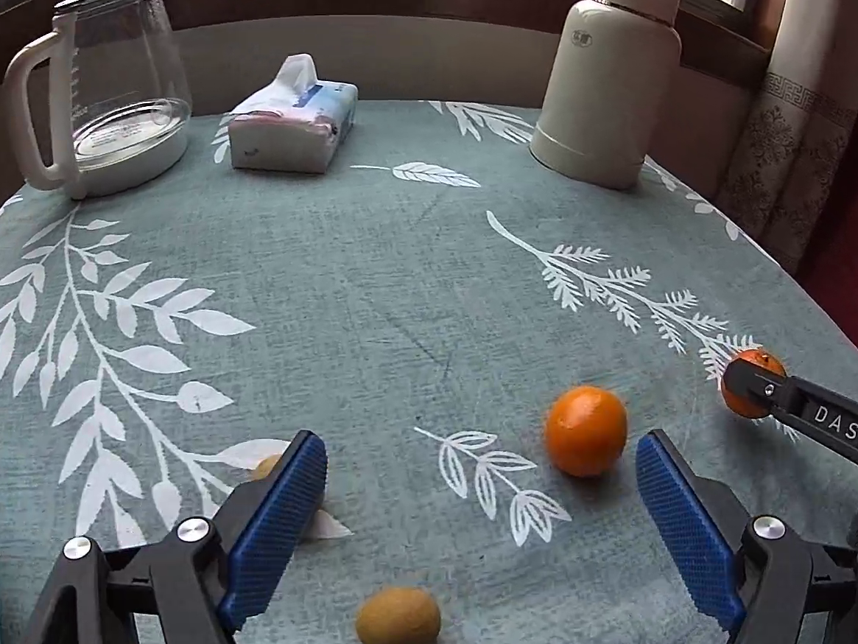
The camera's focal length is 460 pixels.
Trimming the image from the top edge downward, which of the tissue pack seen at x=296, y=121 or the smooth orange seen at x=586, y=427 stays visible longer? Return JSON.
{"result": "the smooth orange"}
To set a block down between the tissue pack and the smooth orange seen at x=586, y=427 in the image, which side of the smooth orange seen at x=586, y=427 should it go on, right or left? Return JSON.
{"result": "left"}
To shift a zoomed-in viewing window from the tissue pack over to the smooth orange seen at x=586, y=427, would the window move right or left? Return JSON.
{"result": "right"}
